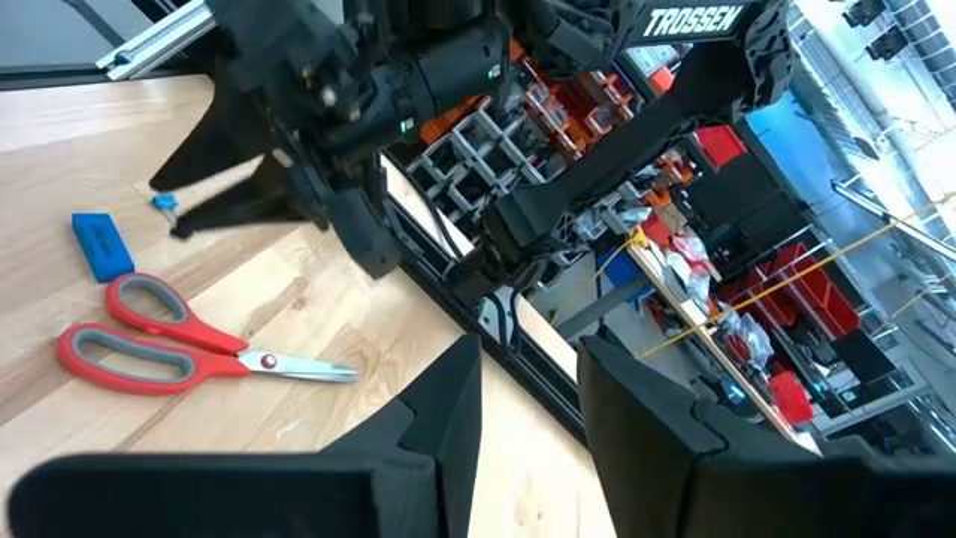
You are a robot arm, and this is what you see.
To extend this photo's scene beyond the tiny blue block at column 94, row 229, continuing away from the gripper, should I add canvas on the right or left edge?
left
Scanning upward from the bottom edge of the image, which of the tiny blue block at column 94, row 229 or the red-handled scissors do you hit last?
the tiny blue block
Sideways bump of the red-handled scissors with the gripper: leading edge is right or left, camera view?
left
Should a centred tool travel towards or away from the left side of the frame to grab the red-handled scissors?
towards
